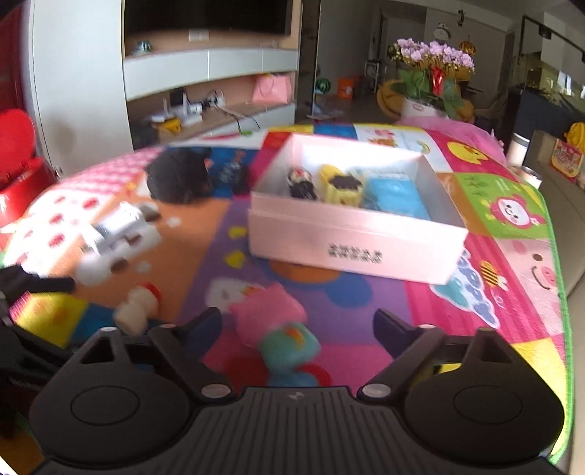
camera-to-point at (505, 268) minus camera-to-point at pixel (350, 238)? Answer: about 0.066 metres
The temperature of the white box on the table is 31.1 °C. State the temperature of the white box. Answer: 31.1 °C
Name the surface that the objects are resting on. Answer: A table with a colorful patterned cloth
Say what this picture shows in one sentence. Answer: A black gripper is in front of a table with a bright patterned cloth, on which sit an open white box and several small, colorful objects.
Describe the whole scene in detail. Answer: A table covered with a colorful, cartoon-patterned cloth holds an open white box with several small items inside, including something yellow and something blue. In front of the box are a pink and teal soft-looking object and other small items, with a dark rounded object farther back on the left. Black gripper parts fill the bottom of the view, and behind the table are shelves, a doorway and a pot of pink and white flowers.
